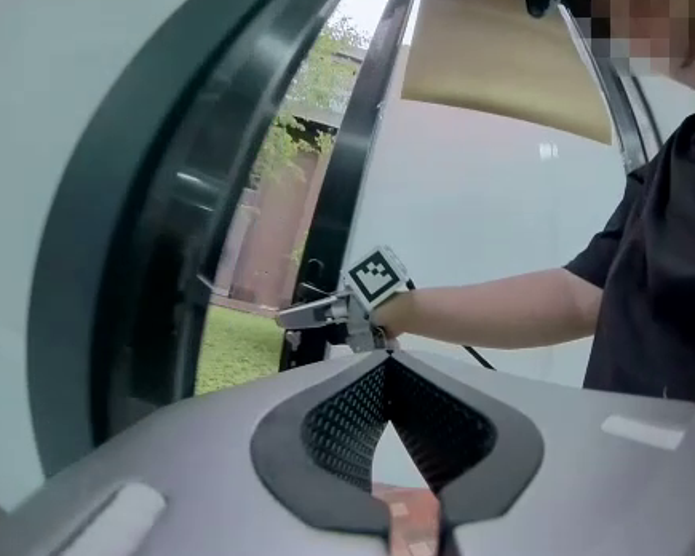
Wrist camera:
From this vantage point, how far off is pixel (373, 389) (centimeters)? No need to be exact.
It's roughly 10 centimeters from the lens.

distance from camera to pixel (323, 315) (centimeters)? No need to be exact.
Close to 34 centimeters.

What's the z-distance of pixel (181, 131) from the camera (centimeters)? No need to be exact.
Somewhere near 12 centimeters.

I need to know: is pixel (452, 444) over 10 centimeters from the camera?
Nope.

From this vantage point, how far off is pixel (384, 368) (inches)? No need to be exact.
It's 4 inches away.

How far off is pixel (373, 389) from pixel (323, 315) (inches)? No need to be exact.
Best guess: 10 inches.

